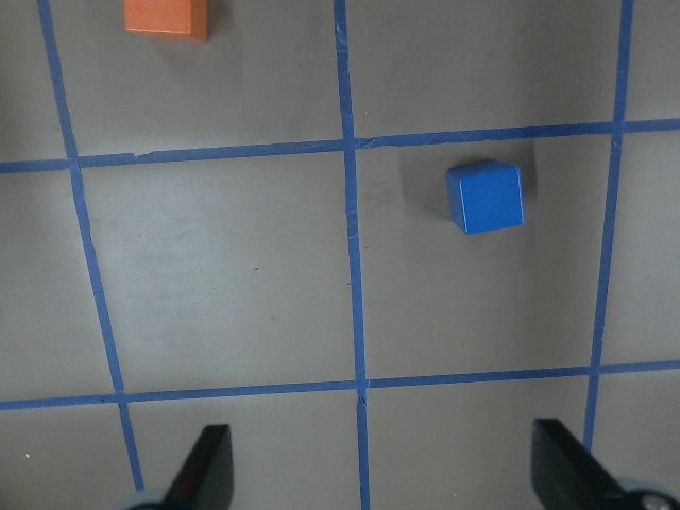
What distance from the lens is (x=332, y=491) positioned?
539mm

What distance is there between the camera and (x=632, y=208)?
455mm

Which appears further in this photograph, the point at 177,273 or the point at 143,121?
the point at 177,273

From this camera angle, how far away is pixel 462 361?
497 millimetres

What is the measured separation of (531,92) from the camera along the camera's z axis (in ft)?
1.396

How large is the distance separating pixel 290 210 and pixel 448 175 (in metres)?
0.145

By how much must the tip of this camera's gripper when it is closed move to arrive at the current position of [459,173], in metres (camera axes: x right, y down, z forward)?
(0.087, -0.126, 0.256)

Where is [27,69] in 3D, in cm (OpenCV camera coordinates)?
(-26.8, -15.8, 41.7)

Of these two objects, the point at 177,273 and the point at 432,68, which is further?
the point at 177,273

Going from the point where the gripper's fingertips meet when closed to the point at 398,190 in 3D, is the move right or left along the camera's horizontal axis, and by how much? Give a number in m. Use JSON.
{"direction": "right", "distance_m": 0.040}

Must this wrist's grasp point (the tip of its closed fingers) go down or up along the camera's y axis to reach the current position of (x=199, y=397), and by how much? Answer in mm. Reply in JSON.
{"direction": "down", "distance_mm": 89}

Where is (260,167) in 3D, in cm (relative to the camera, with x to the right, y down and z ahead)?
(-7.3, -7.8, 44.1)

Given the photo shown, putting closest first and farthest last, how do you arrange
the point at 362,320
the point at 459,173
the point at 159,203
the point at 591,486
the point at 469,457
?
the point at 591,486, the point at 459,173, the point at 159,203, the point at 362,320, the point at 469,457

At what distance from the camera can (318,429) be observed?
51.7 cm

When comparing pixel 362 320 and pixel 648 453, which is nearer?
pixel 362 320

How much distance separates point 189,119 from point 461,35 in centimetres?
24.2

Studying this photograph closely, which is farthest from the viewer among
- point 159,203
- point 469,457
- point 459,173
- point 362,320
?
point 469,457

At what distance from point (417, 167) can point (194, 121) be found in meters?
0.199

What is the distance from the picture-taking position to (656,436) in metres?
0.523

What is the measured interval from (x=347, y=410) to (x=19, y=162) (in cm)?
38.8

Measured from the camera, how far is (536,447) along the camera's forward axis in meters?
0.142

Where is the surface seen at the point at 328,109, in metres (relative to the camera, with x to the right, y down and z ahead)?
(-0.012, -0.126, 0.428)

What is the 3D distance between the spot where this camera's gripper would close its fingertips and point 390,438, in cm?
38.7

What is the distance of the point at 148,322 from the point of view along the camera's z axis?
0.482 meters

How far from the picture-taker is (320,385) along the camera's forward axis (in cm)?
50.3

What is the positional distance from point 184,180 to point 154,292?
114 mm

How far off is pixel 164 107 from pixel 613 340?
479mm
